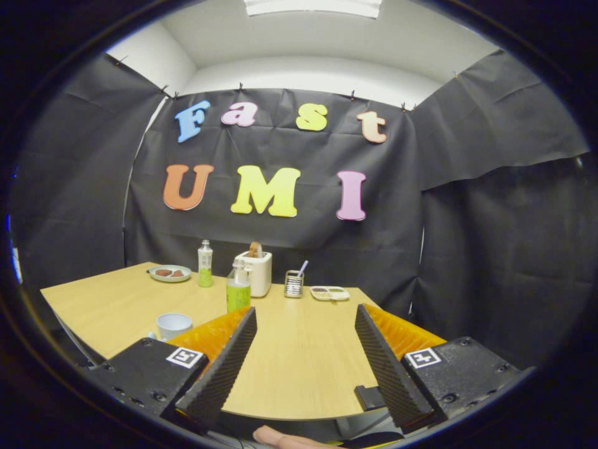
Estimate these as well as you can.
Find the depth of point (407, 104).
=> About 1071 mm
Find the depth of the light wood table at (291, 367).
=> About 311 mm
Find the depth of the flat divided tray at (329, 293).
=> About 789 mm
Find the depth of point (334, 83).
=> About 1076 mm
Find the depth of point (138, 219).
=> About 995 mm
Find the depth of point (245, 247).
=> About 1040 mm
